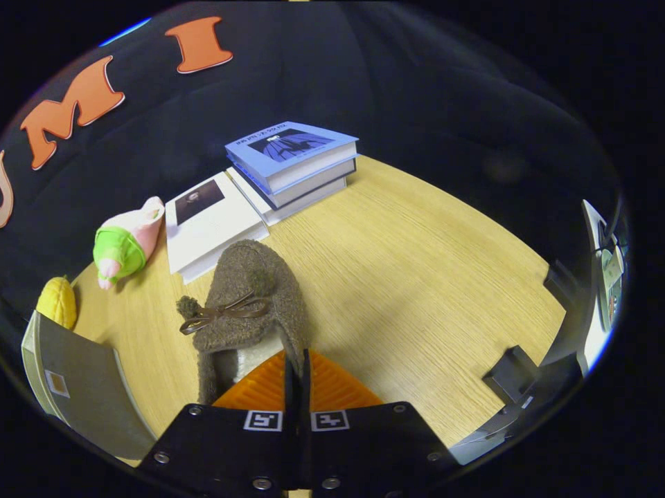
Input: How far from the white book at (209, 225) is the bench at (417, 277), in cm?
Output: 31.6 centimeters
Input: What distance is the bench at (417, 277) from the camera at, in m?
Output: The camera is 0.253 meters from the bench at (417, 277).
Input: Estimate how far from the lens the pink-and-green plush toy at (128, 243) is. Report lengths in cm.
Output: Depth: 26.4 centimeters.
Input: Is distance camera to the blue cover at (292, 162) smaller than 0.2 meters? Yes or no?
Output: no
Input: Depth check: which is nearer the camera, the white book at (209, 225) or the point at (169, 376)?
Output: The point at (169, 376), by the look of it.
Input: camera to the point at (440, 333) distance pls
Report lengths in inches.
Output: Around 8.0 inches.
